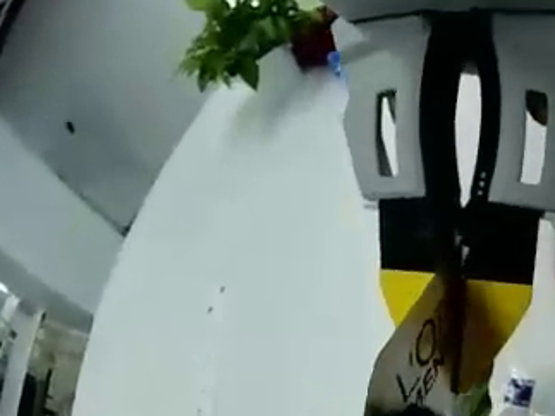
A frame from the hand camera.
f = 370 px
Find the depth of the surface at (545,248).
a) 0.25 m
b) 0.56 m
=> a) 0.25 m
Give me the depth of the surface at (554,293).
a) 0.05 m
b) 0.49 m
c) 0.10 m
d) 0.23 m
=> d) 0.23 m
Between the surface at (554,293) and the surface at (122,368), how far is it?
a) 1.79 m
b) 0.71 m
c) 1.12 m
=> b) 0.71 m
